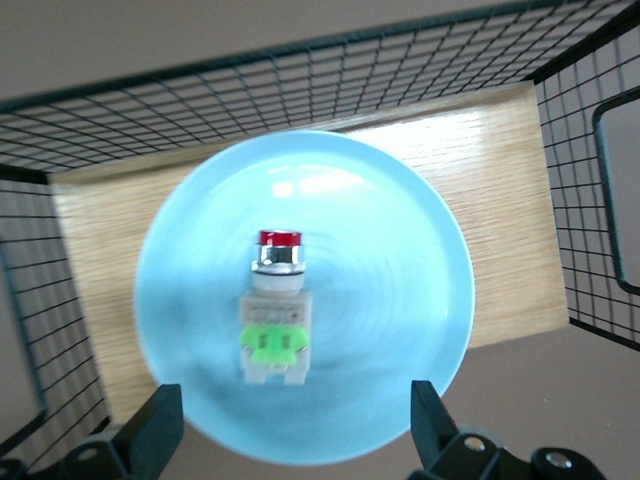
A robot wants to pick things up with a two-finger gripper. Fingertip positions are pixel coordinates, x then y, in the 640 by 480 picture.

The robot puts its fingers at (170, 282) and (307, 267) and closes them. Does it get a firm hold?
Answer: No

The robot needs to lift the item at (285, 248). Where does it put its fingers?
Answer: [[221, 302], [330, 306]]

